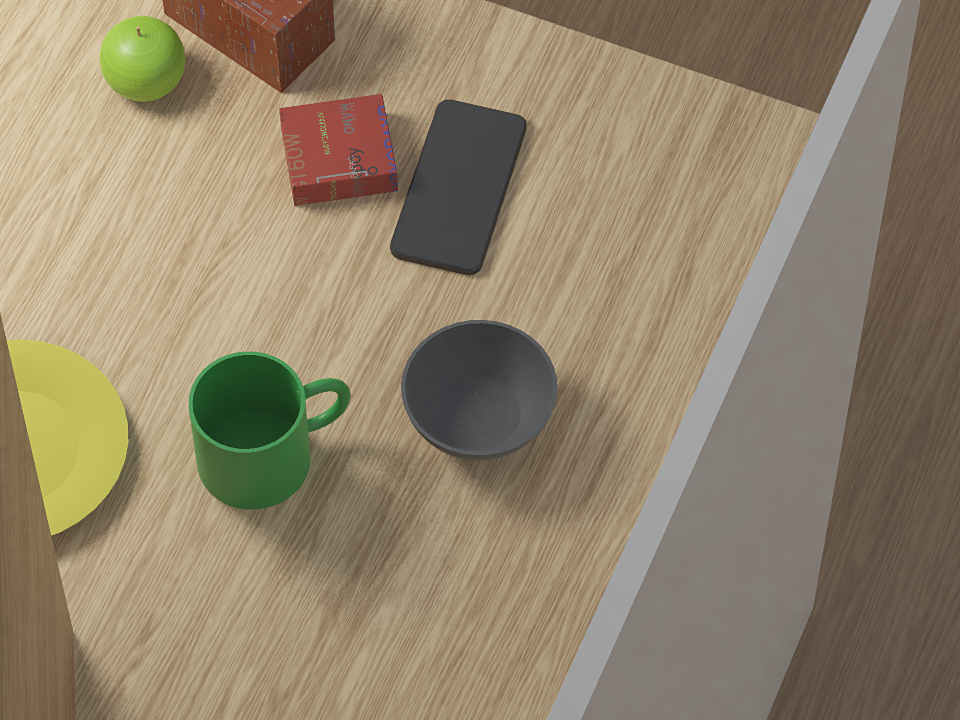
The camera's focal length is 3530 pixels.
how far away is the bowl at pixel (479, 389) from the camera in this shot
(Unit: m) Round it.
2.7 m

Range to the mug at pixel (256, 427) (m)? Round it.
2.6 m

Say how far the bowl at pixel (479, 389) is from the box at pixel (338, 149). (Unit: m) Round it.
0.2 m

Estimate how far from the lens the surface at (317, 29) is. (Unit: m) Round it.
2.8 m

